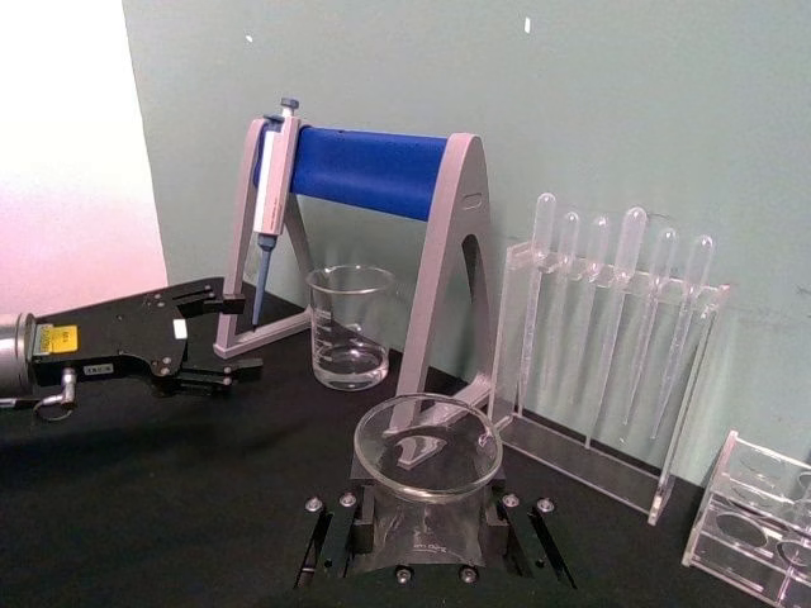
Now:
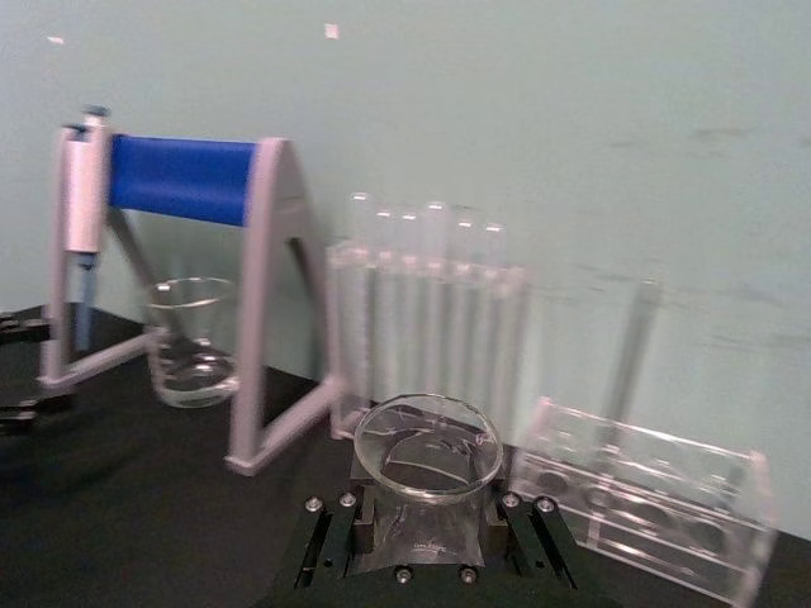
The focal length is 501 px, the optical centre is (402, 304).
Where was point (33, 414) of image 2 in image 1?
[230, 381]
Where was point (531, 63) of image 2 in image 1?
[772, 56]
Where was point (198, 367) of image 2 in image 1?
[351, 352]
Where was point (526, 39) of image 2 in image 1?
[770, 28]
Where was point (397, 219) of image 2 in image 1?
[587, 224]
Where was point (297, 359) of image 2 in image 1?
[446, 356]
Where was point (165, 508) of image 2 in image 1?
[325, 484]
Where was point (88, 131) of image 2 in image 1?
[280, 121]
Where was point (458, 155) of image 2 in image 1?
[659, 158]
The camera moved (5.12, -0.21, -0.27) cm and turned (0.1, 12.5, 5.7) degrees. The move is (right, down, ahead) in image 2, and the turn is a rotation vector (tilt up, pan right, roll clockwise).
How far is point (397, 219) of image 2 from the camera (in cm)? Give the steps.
In image 1: (587, 224)
Lens distortion: small
Corrected for the turn = (587, 224) rotated by (-0.1, -12.5, -5.7) degrees = (462, 217)
Disparity in x = 462 - 397 = 65 px
Pixels from centre = 462 - 402 = 60 px
Depth = (focal length · move right - pixels from centre · move ahead) / disparity = (501 · 5.12 - 60 · (-0.27)) / 65 = (2565.12 - (-16.2)) / 65 = 2581.32 / 65 = 39.7 cm
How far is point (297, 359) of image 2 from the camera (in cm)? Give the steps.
In image 1: (446, 356)
Lens distortion: small
Corrected for the turn = (446, 356) rotated by (-0.1, -12.5, -5.7) degrees = (341, 358)
Disparity in x = 341 - 297 = 44 px
Pixels from centre = 341 - 402 = -61 px
Depth = (focal length · move right - pixels from centre · move ahead) / disparity = (501 · 5.12 - (-61) · (-0.27)) / 44 = (2565.12 - 16.47) / 44 = 2548.65 / 44 = 57.9 cm
